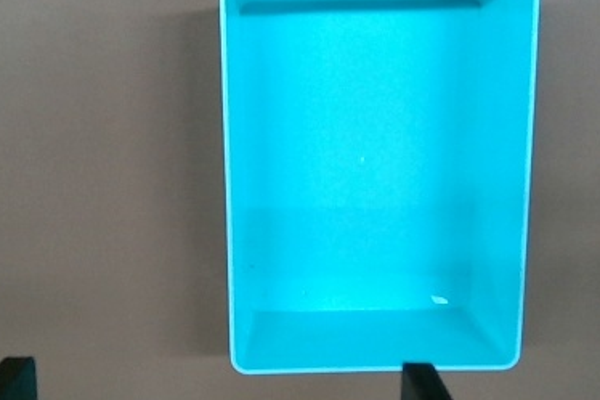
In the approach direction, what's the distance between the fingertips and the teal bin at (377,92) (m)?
~0.412 m.

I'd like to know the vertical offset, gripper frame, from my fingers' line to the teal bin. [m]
0.062 m up.

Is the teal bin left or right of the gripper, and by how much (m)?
0.117 m right.

